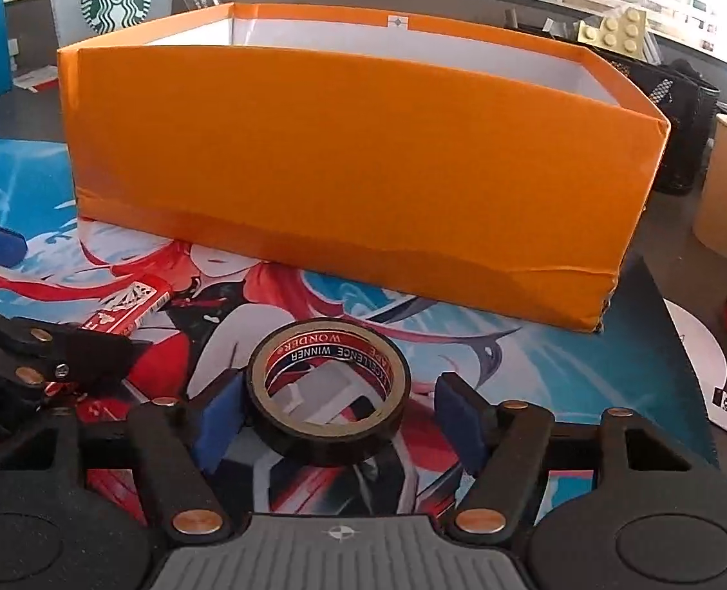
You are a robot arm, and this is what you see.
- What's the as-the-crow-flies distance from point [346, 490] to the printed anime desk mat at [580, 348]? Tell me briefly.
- Somewhere around 12.5 cm.
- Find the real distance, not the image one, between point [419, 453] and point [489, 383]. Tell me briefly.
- Somewhere around 4.5 cm.
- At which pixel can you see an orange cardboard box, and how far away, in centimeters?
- [355, 175], 18.9 cm
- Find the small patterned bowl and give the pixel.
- No small patterned bowl in view, so I can't say.
